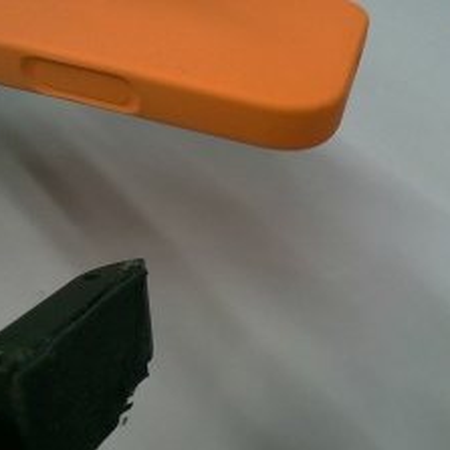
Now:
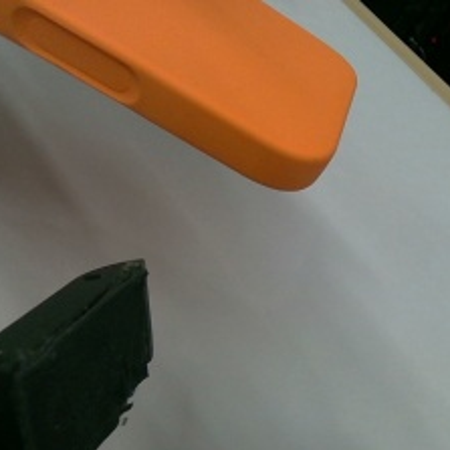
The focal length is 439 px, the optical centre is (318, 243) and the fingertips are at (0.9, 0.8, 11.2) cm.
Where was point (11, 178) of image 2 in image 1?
[95, 218]
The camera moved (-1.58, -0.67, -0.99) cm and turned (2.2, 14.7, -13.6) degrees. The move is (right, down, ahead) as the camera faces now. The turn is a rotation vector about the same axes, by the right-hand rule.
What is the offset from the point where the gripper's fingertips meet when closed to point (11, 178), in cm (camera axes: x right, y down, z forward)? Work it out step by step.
In image 1: (95, 218)
Lens distortion: small
Corrected for the turn = (95, 218) rotated by (-2.2, -14.7, 13.6) degrees = (-56, 156)
Parallax in x = -56 - 11 = -67 px
Pixels from centre = -56 - 318 = -374 px
Depth = (focal length * move right - pixels from centre * move ahead) / parallax = (439 * (-1.58) - (-374) * (-0.99)) / (-67) = (-693.62 - 370.26) / (-67) = -1063.88 / (-67) = 15.9 cm
Right of the camera ~ -11.3 cm
Down from the camera ~ -2.4 cm
From the fingertips = (right, down, depth) - fingertips = (-11.3, -2.4, 15.9) - (0.9, 0.8, 11.2) = (-12.2, -3.2, 4.7) cm
If I closed now, would that point be between the fingertips? no
